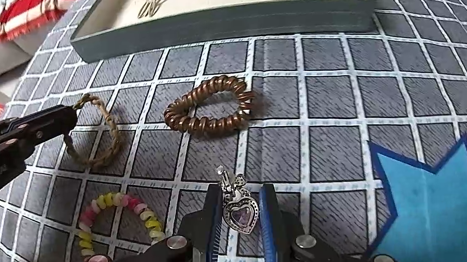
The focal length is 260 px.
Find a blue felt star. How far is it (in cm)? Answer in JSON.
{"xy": [438, 229], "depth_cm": 11.1}
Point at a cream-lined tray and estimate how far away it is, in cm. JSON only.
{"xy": [183, 14], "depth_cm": 19.3}
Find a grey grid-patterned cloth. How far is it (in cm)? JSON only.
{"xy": [450, 64], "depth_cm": 16.7}
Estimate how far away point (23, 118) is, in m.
0.138
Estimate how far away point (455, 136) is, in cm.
13.7
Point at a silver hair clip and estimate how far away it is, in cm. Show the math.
Location: (240, 206)
Opposite edges: (235, 175), (244, 234)
Size in pixels = √((244 - 235)² + (234 - 175)²) = 60 px
Physical size ≈ 3.0 cm
Distance from the camera = focal length · physical size / size in pixels = 260 · 3.0 / 60 = 13.0 cm
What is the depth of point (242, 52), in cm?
20.5
